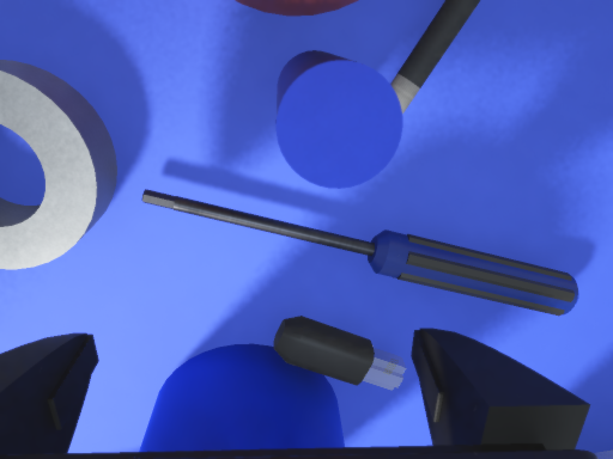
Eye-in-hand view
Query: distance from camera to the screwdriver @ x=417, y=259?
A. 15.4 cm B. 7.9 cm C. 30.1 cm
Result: A. 15.4 cm
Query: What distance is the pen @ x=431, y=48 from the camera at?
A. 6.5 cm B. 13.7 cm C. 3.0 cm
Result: B. 13.7 cm
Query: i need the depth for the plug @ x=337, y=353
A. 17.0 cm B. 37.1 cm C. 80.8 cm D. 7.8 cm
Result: A. 17.0 cm
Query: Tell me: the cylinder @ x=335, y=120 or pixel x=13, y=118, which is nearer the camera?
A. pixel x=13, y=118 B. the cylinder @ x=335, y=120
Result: B. the cylinder @ x=335, y=120
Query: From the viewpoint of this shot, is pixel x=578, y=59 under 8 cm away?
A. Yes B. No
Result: B. No
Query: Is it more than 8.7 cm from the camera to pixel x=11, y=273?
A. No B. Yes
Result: B. Yes
